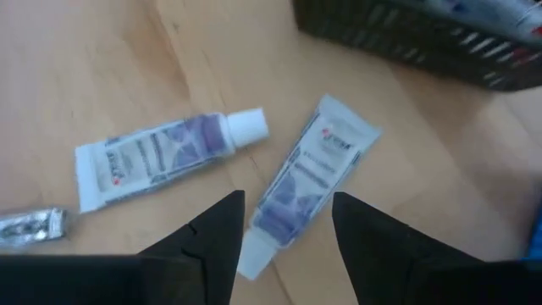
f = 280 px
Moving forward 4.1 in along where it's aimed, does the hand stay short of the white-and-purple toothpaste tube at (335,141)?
no
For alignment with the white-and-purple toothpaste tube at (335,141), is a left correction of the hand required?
no
